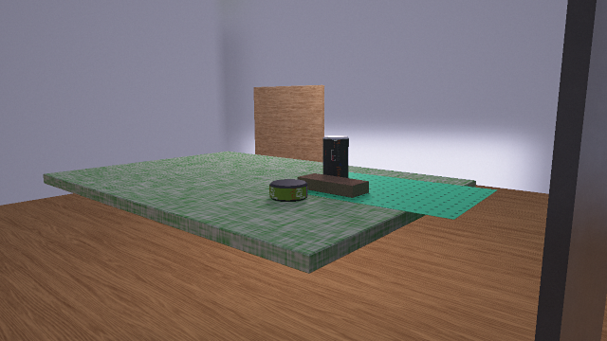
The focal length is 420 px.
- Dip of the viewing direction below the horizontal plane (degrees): 10
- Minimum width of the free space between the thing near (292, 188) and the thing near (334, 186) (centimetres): 4.4
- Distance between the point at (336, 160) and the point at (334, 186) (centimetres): 11.1
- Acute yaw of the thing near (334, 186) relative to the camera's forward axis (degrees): 49
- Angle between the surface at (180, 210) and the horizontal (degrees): 2
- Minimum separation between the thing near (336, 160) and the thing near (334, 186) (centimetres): 1.1
